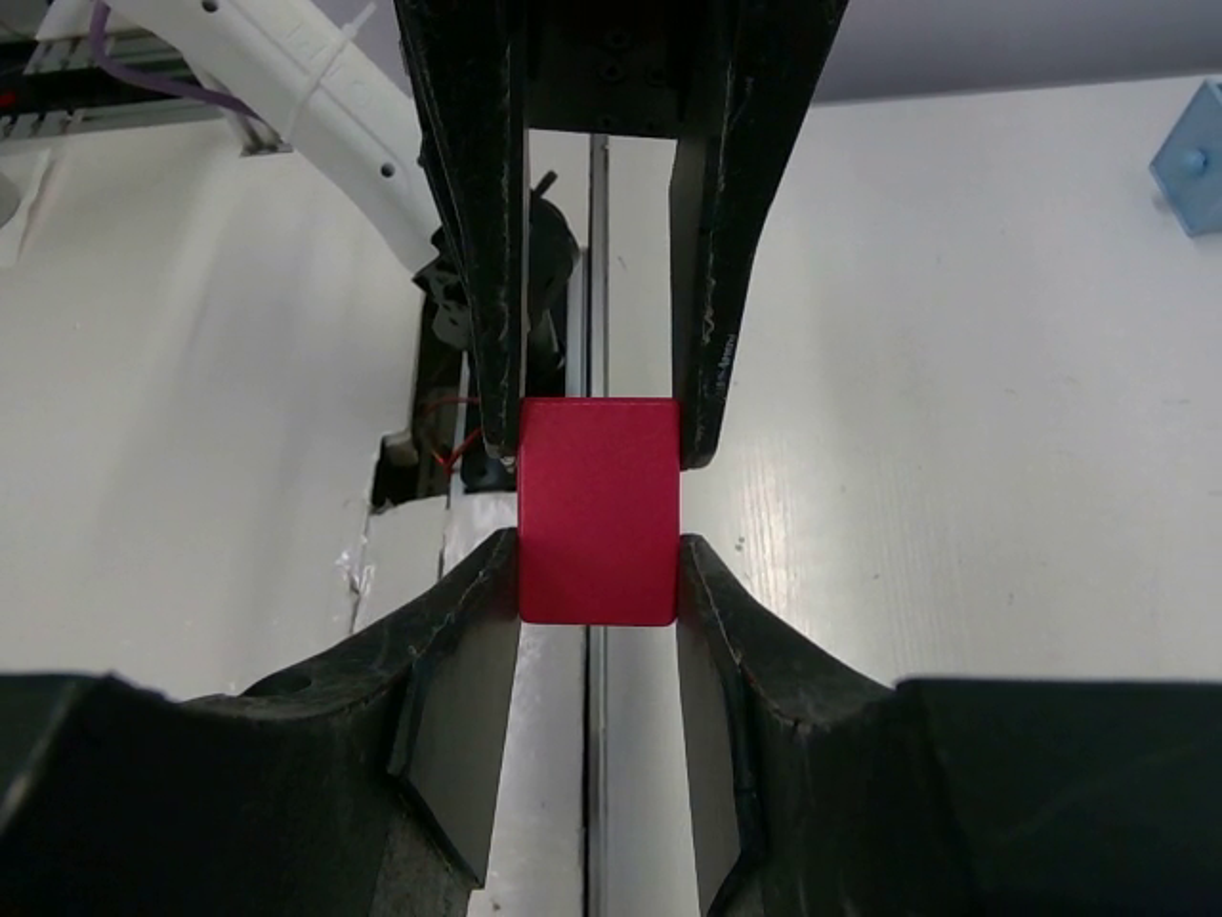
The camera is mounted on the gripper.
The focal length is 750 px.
* **required jaw opening for the red block:** 2.9 cm
* **longest side of the red block:** 4.1 cm
